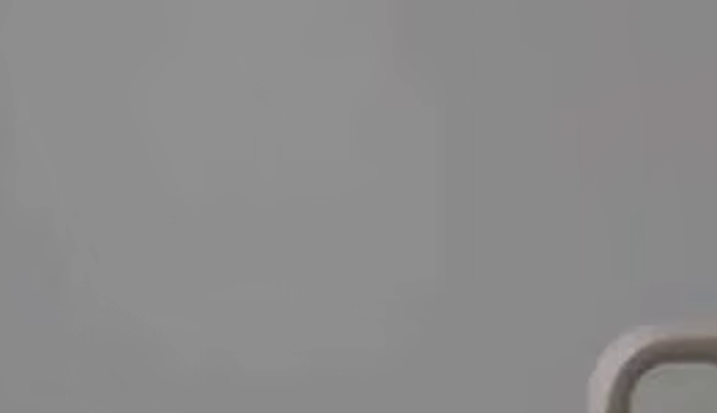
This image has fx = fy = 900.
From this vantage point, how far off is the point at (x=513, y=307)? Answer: 55.7 centimetres
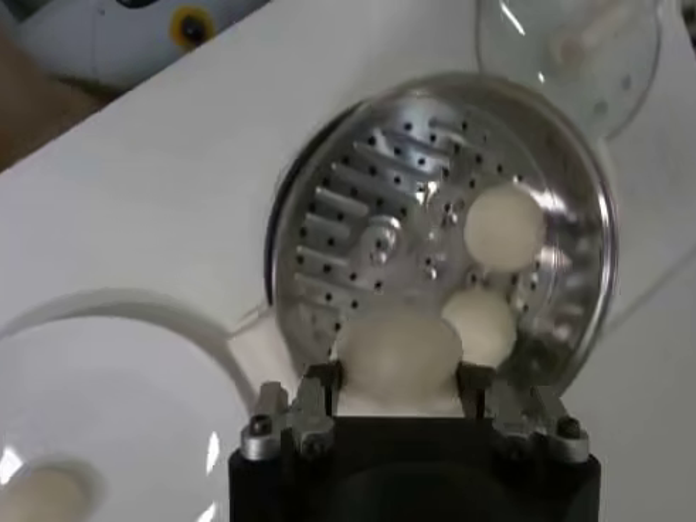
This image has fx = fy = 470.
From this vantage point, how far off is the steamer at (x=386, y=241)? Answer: 40.3 centimetres
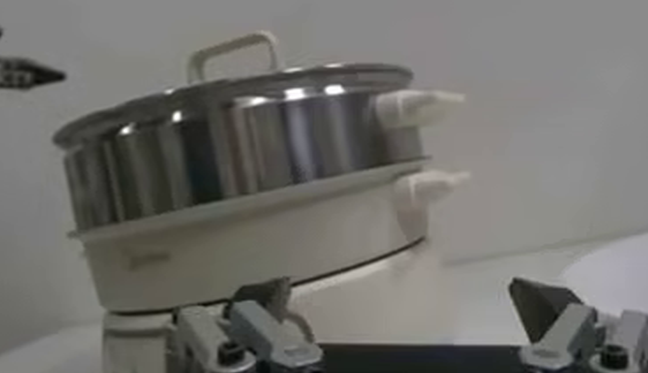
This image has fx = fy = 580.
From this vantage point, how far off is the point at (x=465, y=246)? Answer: 77.6 centimetres
